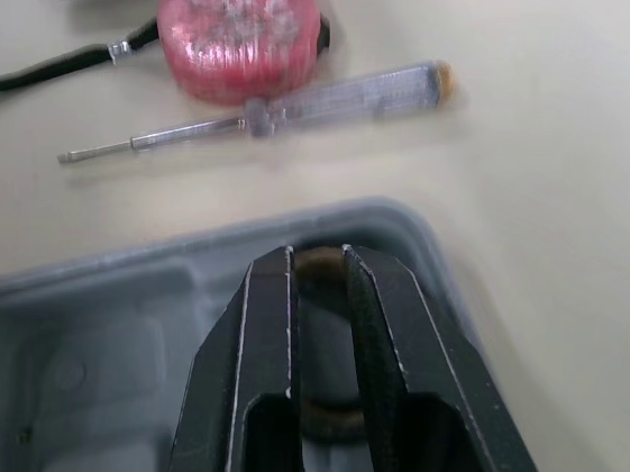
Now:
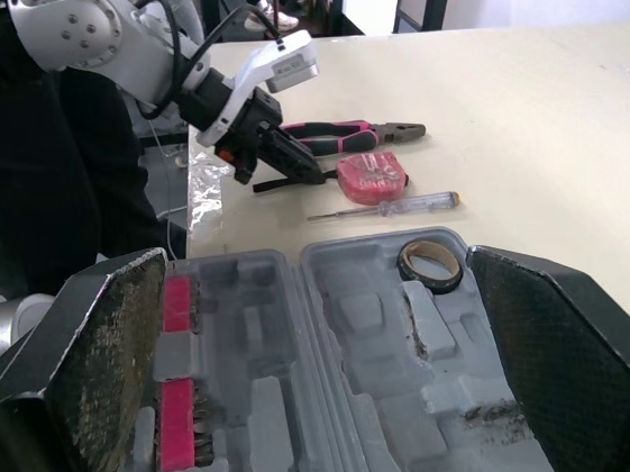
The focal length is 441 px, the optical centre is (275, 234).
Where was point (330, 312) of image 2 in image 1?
out of view
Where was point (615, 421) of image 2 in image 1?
on the gripper
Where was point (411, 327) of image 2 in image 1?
out of view
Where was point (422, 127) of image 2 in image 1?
out of view
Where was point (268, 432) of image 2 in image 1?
out of view
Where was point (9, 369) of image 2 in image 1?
on the gripper
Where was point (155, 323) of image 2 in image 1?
on the gripper
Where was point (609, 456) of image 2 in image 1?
on the gripper
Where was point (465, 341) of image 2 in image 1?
out of view
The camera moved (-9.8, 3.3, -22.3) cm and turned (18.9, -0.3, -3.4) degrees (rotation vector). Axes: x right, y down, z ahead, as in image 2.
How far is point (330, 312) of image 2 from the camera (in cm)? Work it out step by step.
In image 1: out of view, so can't triangulate
Estimated depth ≈ 28.3 cm
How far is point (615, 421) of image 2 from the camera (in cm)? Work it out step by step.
In image 1: it moves with the camera, so can't triangulate
Estimated depth ≈ 5.9 cm
